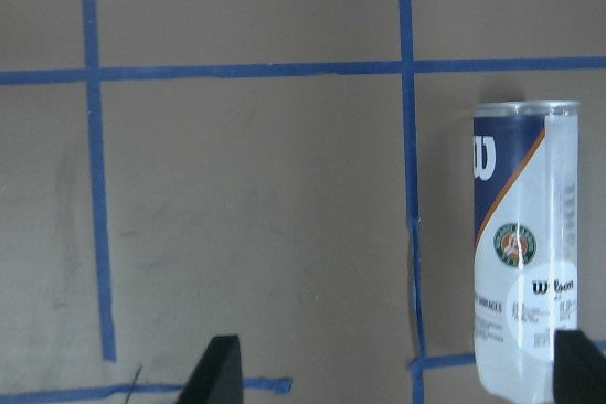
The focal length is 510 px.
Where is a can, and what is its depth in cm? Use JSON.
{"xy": [525, 141], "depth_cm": 34.7}
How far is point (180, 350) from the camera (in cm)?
39.3
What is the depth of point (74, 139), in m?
0.376
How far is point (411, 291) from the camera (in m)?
0.413
